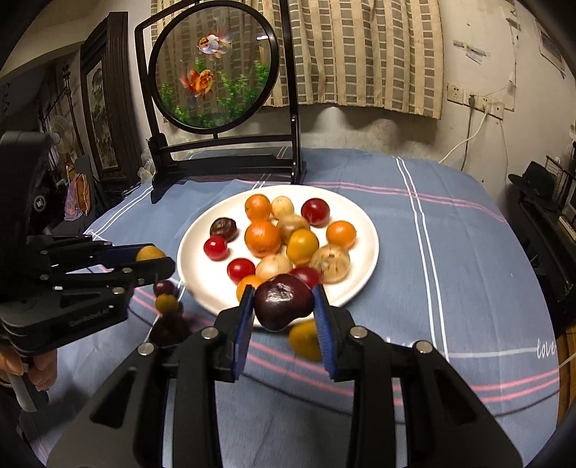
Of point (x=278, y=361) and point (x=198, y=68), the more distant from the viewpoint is point (x=198, y=68).
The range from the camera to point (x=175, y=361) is 6.4 cm.
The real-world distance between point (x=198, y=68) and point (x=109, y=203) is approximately 184.8 cm.
